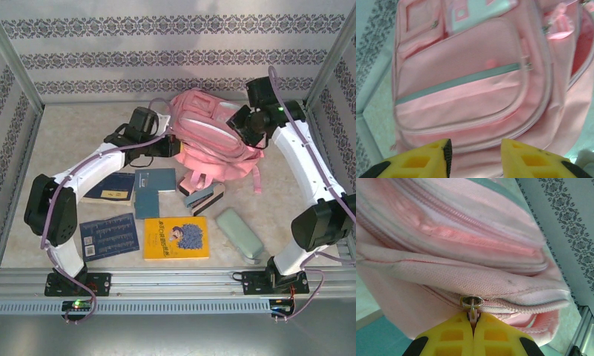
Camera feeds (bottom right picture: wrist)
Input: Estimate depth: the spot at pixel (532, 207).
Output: 61.4 centimeters
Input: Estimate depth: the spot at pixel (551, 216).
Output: 57.6 centimeters
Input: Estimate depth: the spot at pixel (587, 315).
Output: 58.3 centimeters
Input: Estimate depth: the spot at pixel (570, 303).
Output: 53.4 centimeters
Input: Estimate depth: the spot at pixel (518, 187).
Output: 53.4 centimeters
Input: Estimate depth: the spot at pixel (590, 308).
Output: 59.9 centimeters
